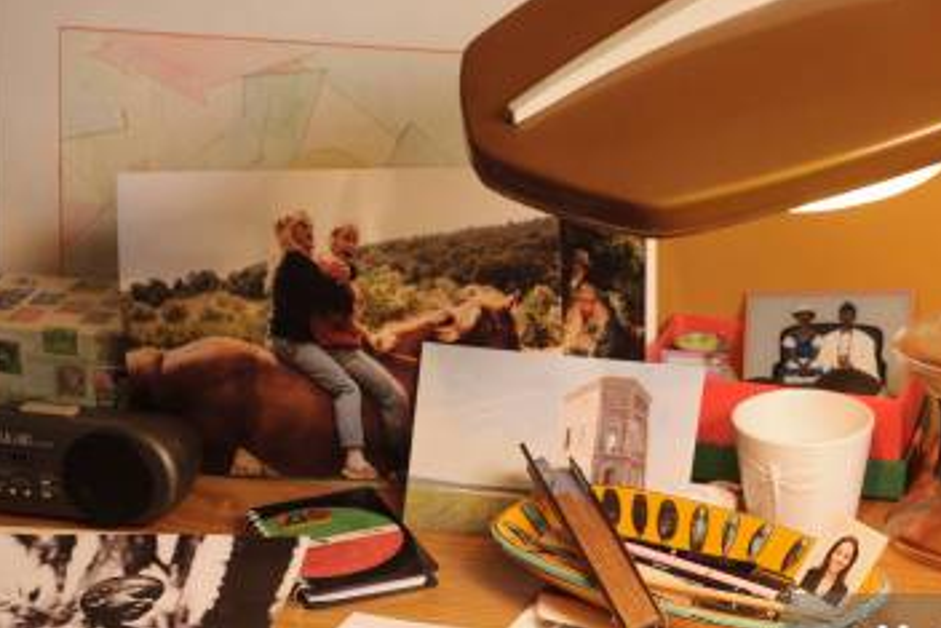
I need the length of the color photograph @ (346, 305). Use feet. Number only. -> 0.9
Give the depth of the black radio relative to the camera. Use feet. Number only. -> 5.4
